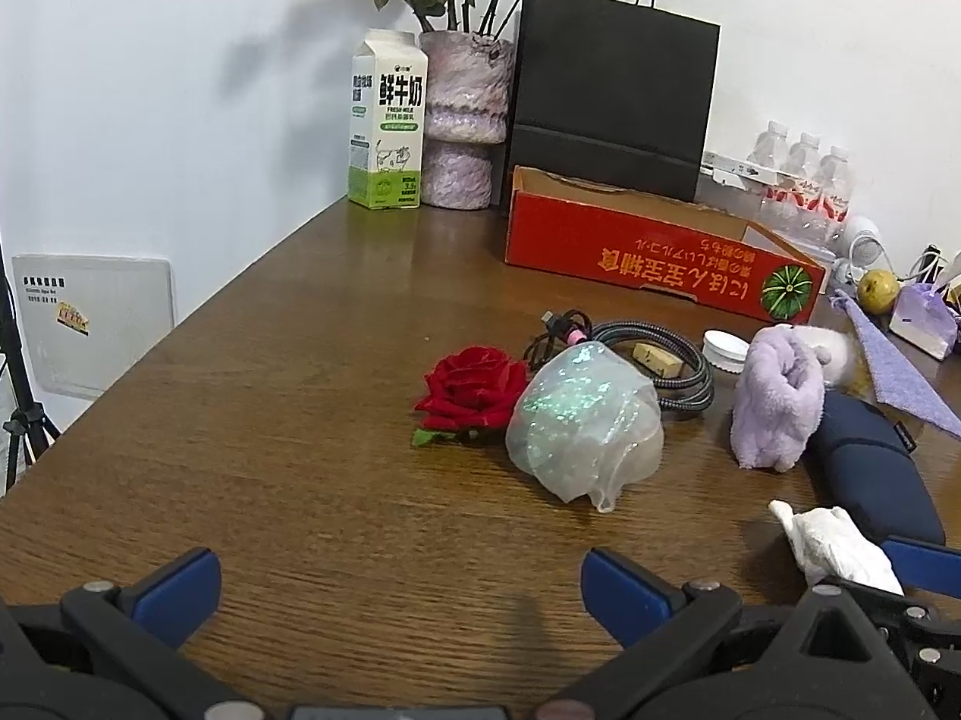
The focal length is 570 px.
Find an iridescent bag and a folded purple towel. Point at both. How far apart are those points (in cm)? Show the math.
Iridescent bag: at (587, 423), depth ~ 19.9 cm
Folded purple towel: at (777, 392), depth ~ 23.2 cm
Difference across the image ~ 11.6 cm
Depth difference = 23.2 - 19.9 = 3.3 cm
Straight-line distance = sqrt(difference across the image**2 + depth difference**2) = sqrt(11.6**2 + 3.3**2) = 12.1 cm
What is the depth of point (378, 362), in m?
0.320
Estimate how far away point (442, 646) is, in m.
0.165
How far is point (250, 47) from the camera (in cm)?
71.9
